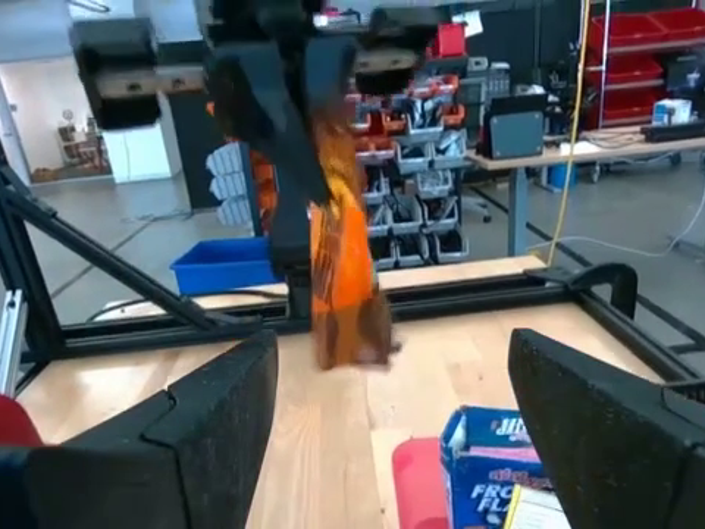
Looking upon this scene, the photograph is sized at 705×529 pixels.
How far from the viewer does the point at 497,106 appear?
210.4cm

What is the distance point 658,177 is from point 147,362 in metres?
5.20

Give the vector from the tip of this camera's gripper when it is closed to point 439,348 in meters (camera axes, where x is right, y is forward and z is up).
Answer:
(0.097, 0.472, -0.084)

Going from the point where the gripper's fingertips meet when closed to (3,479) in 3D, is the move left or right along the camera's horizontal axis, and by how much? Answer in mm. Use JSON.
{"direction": "left", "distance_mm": 35}

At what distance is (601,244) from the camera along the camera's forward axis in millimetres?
3125

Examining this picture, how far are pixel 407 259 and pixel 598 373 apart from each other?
224.8cm

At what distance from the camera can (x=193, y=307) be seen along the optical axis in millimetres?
649

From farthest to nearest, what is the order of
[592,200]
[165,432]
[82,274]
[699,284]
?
[592,200]
[82,274]
[699,284]
[165,432]

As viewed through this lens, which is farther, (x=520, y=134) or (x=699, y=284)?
(x=699, y=284)

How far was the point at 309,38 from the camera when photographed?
0.24 m

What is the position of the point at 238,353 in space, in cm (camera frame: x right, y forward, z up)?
(-2.2, 9.1, -1.7)

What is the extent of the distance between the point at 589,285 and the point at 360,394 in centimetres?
35.8

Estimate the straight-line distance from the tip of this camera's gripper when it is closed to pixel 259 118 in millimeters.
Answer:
168

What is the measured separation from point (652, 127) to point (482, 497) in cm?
257.3

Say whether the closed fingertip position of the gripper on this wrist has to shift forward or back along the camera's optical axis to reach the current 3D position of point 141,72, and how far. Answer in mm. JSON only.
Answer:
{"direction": "forward", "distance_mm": 111}

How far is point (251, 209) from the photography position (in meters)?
2.75

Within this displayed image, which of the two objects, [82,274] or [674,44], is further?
[674,44]

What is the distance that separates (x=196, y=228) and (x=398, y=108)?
243.5 centimetres

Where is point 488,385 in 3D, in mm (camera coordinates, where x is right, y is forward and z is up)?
(143, 503, -128)

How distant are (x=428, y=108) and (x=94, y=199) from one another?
4232 millimetres

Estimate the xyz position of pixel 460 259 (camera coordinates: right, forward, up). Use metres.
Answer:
(0.528, 2.347, 0.025)

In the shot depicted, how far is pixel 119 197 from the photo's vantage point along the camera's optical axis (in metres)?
5.03

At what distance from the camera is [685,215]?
138.59 inches

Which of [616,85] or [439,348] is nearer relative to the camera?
[439,348]

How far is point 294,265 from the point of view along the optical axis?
0.63 metres

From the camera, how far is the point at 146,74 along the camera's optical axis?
0.22m

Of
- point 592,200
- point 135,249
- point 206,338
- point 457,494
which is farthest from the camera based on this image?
point 592,200
